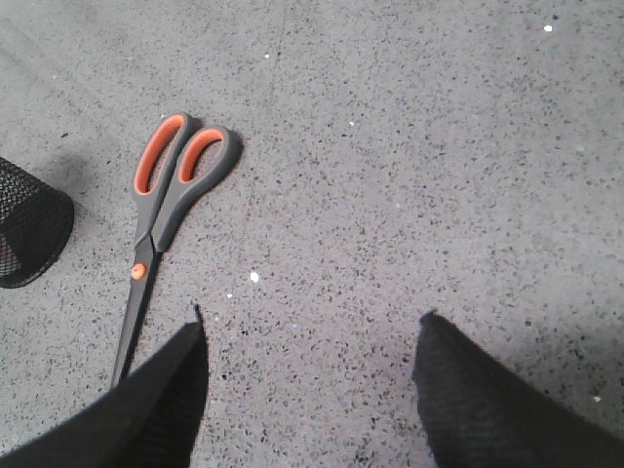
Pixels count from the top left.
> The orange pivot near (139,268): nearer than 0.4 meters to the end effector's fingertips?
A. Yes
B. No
A
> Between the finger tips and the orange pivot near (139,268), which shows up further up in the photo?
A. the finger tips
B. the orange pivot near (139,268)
B
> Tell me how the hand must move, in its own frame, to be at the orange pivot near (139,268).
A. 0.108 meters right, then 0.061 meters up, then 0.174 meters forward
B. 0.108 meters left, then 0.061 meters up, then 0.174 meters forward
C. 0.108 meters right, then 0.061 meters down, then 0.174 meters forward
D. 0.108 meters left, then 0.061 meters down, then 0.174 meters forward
D
